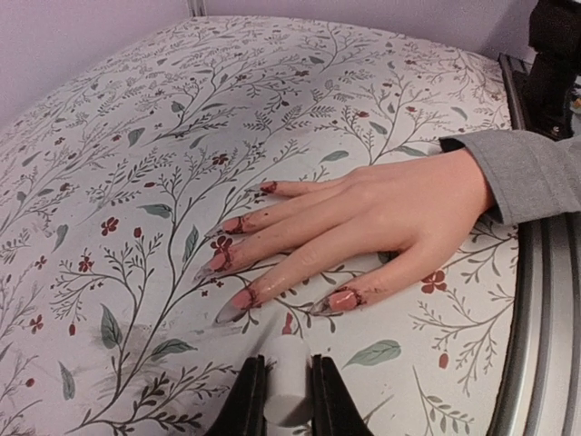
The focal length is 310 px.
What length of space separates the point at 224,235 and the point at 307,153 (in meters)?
0.10

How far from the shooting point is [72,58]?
0.46 metres

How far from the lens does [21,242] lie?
0.20 metres

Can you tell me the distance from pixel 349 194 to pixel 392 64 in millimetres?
296

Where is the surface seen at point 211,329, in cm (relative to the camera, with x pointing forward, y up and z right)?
(15.7, -6.3, -4.1)

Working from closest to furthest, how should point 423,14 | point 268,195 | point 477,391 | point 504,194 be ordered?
point 477,391
point 504,194
point 268,195
point 423,14

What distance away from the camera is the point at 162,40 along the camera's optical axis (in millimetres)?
525

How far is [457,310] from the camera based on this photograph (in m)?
0.15

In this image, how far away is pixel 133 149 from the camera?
0.893 feet

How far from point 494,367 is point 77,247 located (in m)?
0.29

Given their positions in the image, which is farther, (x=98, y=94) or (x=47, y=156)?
(x=98, y=94)

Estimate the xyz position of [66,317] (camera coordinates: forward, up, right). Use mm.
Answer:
(160, -68, -145)

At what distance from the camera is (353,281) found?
156mm

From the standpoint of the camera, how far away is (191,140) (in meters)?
0.27

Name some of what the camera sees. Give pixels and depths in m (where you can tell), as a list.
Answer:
- nails (218, 263): 0.169 m
- metal rail (545, 363)
- pale stub (287, 400): 0.073 m
- grey sleeve (536, 173): 0.163 m

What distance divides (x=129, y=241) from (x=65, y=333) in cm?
8.0

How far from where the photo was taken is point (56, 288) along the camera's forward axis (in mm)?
174

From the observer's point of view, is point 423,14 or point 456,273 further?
point 423,14
